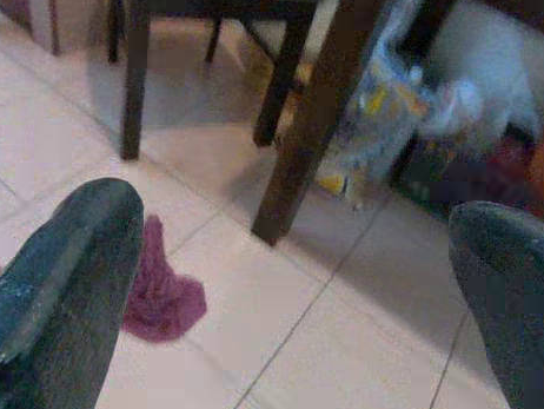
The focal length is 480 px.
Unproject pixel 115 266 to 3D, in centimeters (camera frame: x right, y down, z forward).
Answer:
(-2.8, 1.1, 8.5)

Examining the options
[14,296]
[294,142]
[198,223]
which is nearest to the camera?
[14,296]

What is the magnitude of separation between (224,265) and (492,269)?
2.818ft

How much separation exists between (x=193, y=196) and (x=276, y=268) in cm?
23.1

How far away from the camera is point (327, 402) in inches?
32.20

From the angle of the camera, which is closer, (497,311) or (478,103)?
(497,311)

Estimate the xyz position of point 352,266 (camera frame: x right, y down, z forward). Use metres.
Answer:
(0.169, 0.129, 1.011)

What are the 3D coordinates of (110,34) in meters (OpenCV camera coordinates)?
(-0.401, -0.421, 1.153)

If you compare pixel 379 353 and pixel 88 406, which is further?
pixel 379 353

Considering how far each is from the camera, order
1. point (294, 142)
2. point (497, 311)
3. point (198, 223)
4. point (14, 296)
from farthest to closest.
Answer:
point (198, 223)
point (294, 142)
point (497, 311)
point (14, 296)

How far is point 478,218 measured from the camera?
9.2 cm

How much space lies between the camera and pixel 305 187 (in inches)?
34.66

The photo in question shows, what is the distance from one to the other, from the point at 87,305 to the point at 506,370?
0.070 m

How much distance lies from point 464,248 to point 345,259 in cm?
93.4

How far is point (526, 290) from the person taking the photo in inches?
3.01

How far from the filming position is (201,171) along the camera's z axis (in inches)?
41.62

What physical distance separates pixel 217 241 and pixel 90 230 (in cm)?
88.8

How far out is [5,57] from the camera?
1.098 meters

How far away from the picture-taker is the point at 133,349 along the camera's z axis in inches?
30.90

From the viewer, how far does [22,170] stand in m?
0.923

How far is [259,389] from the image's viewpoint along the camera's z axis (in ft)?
2.635

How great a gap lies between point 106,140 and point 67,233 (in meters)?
1.019

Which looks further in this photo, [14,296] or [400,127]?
[400,127]
